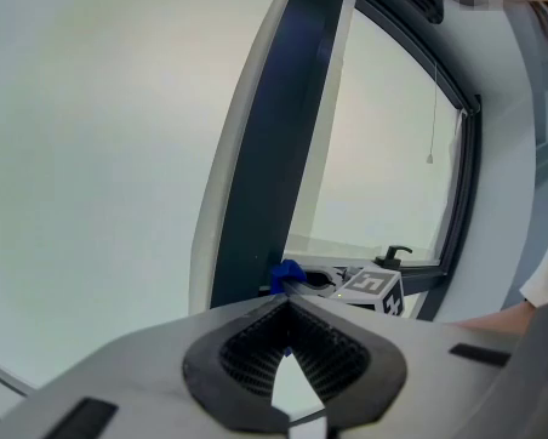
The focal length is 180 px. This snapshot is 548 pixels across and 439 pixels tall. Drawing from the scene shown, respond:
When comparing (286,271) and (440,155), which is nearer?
(286,271)

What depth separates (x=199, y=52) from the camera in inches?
9.78

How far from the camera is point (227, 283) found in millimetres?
274

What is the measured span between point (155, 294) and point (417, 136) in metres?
0.85

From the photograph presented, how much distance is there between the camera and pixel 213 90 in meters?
0.27

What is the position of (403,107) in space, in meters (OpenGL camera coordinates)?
(0.404, 0.348, -0.432)

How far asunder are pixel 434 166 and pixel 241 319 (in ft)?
2.67

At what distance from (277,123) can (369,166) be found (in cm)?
32.0

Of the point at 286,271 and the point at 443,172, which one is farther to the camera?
the point at 443,172

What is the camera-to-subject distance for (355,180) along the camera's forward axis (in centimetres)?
43.6

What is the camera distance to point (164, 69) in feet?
0.81

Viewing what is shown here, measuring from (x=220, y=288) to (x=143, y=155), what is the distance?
258 millimetres

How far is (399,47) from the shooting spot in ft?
1.24

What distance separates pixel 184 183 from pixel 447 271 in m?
1.02

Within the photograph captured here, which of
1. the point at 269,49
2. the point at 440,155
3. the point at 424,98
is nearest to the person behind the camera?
the point at 269,49

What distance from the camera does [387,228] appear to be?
1.687 feet

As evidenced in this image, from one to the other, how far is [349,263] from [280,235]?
260mm

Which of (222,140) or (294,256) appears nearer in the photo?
(222,140)

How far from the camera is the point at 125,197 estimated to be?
0.909 ft

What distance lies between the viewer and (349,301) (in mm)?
197

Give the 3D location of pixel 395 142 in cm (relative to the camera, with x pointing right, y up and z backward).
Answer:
(36.4, 22.7, -45.1)

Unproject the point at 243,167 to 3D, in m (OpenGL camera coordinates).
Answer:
(-0.043, 0.070, -0.241)

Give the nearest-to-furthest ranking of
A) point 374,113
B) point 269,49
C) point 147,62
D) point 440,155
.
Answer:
1. point 269,49
2. point 147,62
3. point 374,113
4. point 440,155
